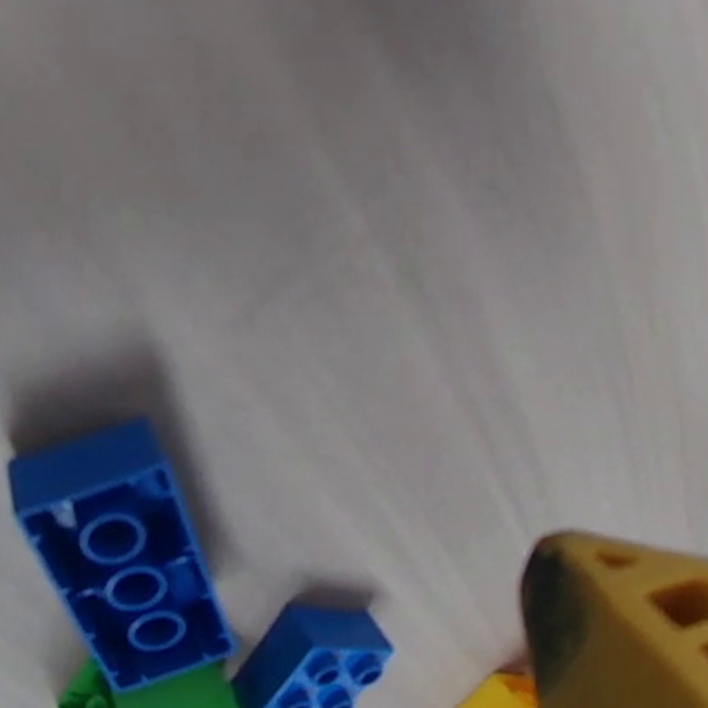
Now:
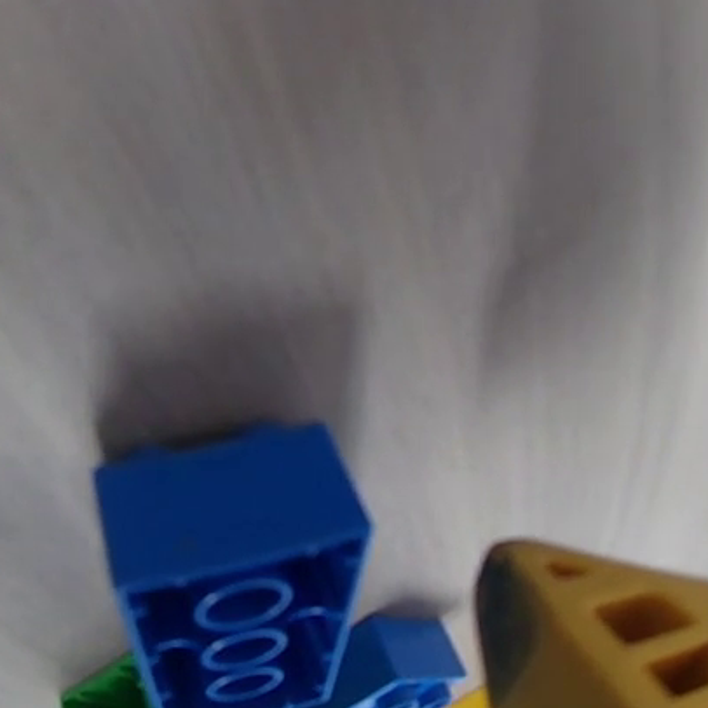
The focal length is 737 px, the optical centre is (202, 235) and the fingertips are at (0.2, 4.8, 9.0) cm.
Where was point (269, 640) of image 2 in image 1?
[152, 578]
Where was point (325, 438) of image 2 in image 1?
[145, 426]
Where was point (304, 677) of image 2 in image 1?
[206, 625]
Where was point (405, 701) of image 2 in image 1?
[330, 668]
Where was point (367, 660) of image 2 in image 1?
[291, 637]
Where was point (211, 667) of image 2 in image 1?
[120, 607]
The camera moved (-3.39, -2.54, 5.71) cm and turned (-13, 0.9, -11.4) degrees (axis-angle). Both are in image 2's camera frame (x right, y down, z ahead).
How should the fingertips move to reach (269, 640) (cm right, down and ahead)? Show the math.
Same point in image 1: (152, 578)
Lens distortion: small
Without the rotation = (152, 578) rotated by (13, -0.9, 11.4) degrees = (98, 376)
Shift in y = 376 − 640 = -264 px
Pixels from centre = 376 − 235 = 141 px
Depth = (focal length × move down − pixels from centre × move ahead) / shift = (737 × (-2.54) − 141 × 5.71) / (-264) = (-1871.98 − 805.11) / (-264) = -2677.09 / (-264) = 10.1 cm
Right of the camera ≈ 1.0 cm
Down from the camera ≈ 6.3 cm
From the fingertips = (right, down, depth) − fingertips = (1.0, 6.3, 10.1) − (0.2, 4.8, 9.0) = (0.8, 1.5, 1.1) cm
Between the fingers? no
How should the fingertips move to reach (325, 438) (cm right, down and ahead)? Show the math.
Same point in image 1: (145, 426)
Lens distortion: small
Without the rotation = (145, 426) rotated by (13, -0.9, 11.4) degrees = (116, 240)
Shift in x = 116 − 325 = -209 px
Pixels from centre = 116 − 202 = -86 px
Depth = (focal length × move right − pixels from centre × move ahead) / shift = (737 × (-3.39) − (-86) × 5.71) / (-209) = (-2498.43 − (-491.06)) / (-209) = -2007.37 / (-209) = 9.6 cm
Right of the camera ≈ 1.7 cm
Down from the camera ≈ 2.8 cm
From the fingertips = (right, down, depth) − fingertips = (1.7, 2.8, 9.6) − (0.2, 4.8, 9.0) = (1.5, -2.0, 0.6) cm
Between the fingers? maybe
